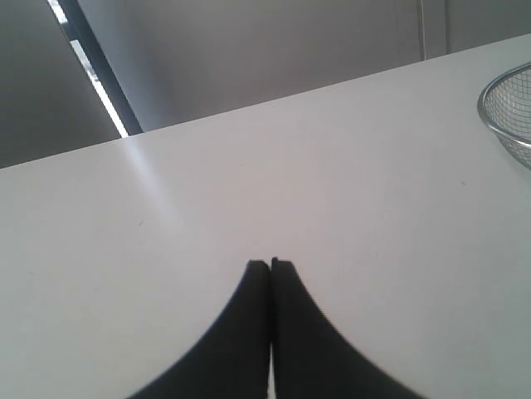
Input: Relative to the gripper, how far over to the left or right is the basket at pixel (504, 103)? (in millimetres) Answer in JSON. Count right as positive.
Output: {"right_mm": 252}
Input: find the forward offset of the basket from the fingertips along the gripper's axis
(in millimetres) Answer in JSON.
Output: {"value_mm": 336}
